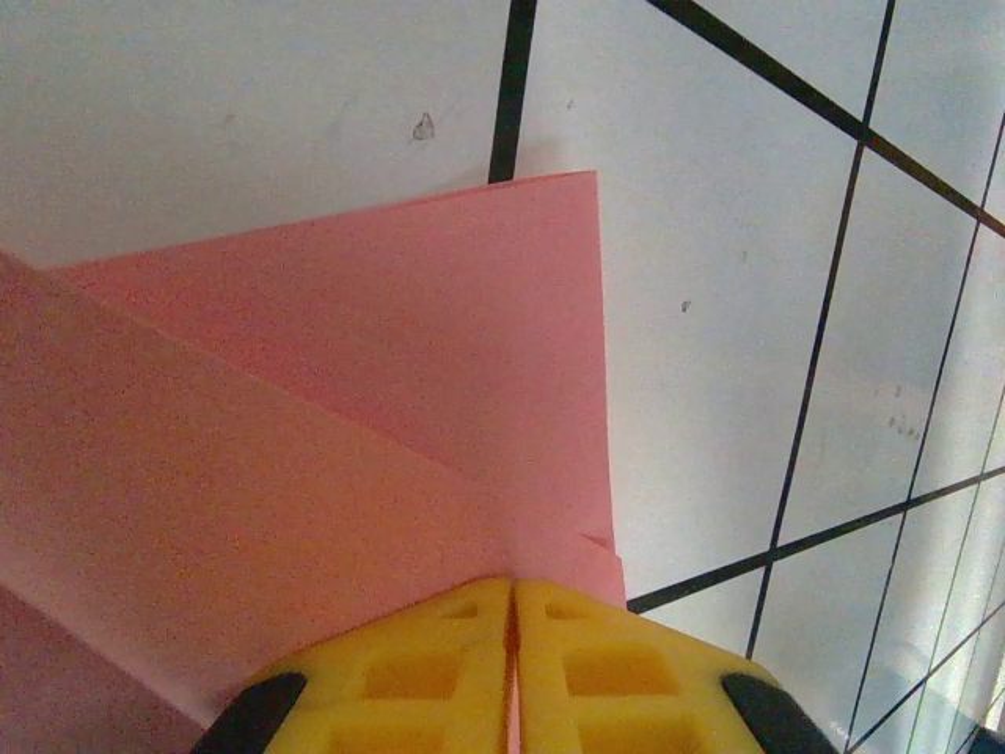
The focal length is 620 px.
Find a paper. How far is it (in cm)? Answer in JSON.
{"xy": [347, 423], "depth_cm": 6.9}
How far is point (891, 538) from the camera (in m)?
0.212
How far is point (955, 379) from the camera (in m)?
0.222
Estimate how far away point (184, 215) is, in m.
0.056
